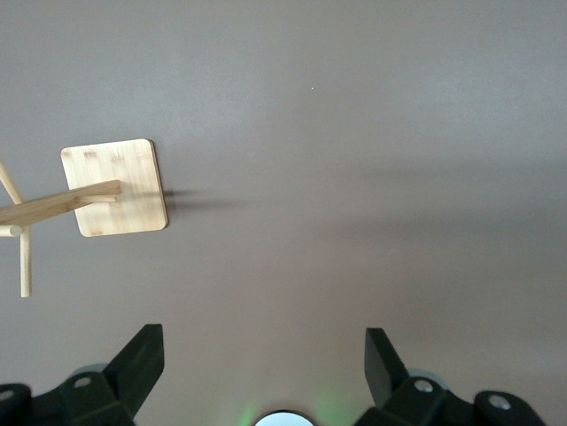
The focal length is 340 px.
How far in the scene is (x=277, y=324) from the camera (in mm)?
664

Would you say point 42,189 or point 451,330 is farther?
point 451,330

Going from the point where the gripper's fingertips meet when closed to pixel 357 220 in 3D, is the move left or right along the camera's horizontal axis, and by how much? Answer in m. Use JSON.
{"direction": "right", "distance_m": 0.137}

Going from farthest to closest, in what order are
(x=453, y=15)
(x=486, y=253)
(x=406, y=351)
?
(x=406, y=351) → (x=486, y=253) → (x=453, y=15)

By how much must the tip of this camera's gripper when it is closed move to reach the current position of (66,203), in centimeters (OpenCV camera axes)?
(-27.8, -7.9, 28.2)

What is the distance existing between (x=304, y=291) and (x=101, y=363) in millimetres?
441

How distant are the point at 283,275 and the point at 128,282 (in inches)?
11.65

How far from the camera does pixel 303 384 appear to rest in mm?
694

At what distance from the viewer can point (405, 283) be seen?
64.0 centimetres

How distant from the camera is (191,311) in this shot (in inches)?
26.04

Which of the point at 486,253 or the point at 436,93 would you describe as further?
the point at 486,253

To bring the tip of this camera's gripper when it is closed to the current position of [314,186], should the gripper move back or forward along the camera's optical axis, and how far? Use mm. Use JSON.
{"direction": "forward", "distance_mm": 438}

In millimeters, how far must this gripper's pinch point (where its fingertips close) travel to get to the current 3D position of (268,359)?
565

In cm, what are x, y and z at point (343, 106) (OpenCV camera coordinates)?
(9.5, -18.3, 57.1)

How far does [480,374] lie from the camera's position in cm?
68.1

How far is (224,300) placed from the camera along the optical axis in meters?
0.655

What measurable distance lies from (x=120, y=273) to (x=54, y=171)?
216 mm

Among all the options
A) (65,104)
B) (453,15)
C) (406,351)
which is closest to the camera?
(453,15)

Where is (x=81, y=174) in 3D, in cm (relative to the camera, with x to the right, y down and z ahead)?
(-35.7, -7.4, 59.6)

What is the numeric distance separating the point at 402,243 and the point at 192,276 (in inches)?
15.47

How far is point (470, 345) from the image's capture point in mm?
666

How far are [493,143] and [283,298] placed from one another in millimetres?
460

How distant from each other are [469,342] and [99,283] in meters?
0.724

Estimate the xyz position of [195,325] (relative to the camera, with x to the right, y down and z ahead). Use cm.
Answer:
(-17.7, 21.1, 66.8)

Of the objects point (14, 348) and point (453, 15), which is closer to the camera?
point (453, 15)

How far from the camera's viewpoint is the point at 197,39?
0.551 m

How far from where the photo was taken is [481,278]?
0.635 metres
